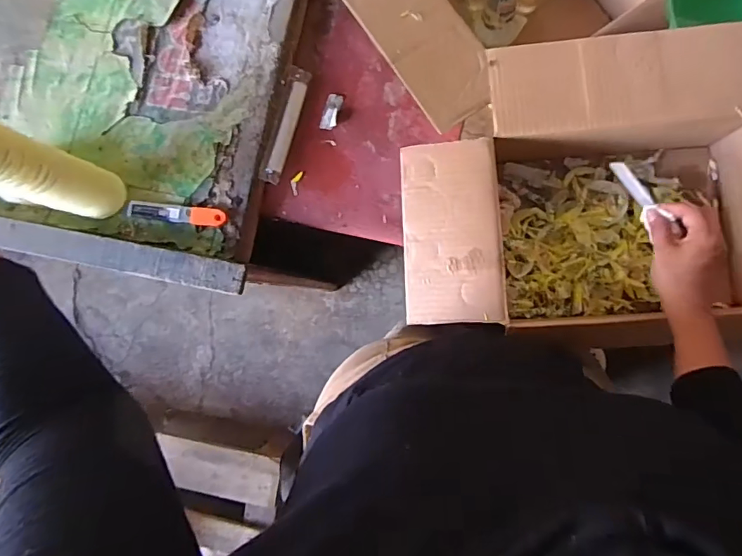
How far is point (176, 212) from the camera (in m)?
0.71
